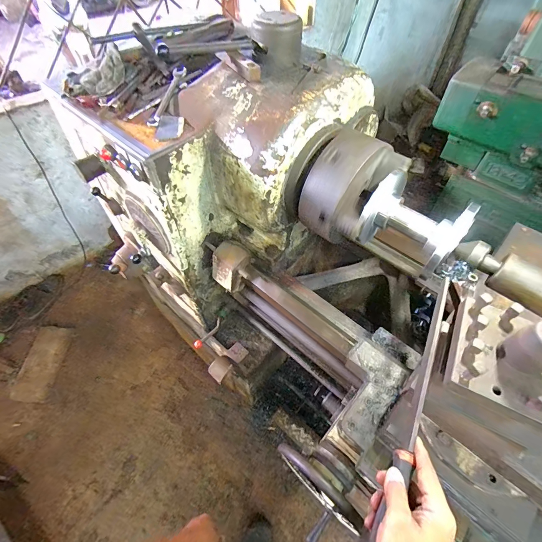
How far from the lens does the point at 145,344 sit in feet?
5.767

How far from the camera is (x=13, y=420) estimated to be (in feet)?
4.877

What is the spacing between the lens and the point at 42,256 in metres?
1.784

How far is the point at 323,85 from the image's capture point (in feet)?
1.989

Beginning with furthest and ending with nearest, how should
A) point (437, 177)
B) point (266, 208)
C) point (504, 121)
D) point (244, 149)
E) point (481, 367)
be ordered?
1. point (437, 177)
2. point (504, 121)
3. point (266, 208)
4. point (244, 149)
5. point (481, 367)

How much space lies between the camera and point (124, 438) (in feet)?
4.617

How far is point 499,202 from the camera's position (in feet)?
5.677

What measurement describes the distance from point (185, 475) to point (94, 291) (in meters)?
1.143

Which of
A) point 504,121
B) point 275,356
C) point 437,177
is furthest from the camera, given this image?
point 437,177

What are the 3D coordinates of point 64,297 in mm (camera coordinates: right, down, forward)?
(-1233, 157, 1820)

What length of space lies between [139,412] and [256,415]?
0.573 metres

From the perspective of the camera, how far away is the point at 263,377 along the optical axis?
1.291 m

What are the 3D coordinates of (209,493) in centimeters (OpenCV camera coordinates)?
(-25.6, 92.3, 126.7)

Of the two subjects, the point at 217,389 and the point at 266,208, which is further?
the point at 217,389

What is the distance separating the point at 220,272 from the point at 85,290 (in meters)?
1.412

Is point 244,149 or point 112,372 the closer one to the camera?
point 244,149

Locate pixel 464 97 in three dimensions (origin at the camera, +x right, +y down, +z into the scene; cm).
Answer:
(93.6, -84.0, 147.3)

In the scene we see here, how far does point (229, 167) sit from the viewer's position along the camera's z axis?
2.093ft

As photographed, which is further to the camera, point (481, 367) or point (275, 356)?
point (275, 356)

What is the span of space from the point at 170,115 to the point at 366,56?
2.135 m

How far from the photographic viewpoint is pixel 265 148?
1.862 ft

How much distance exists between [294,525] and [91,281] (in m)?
1.630

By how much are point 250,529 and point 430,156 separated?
265.4 centimetres
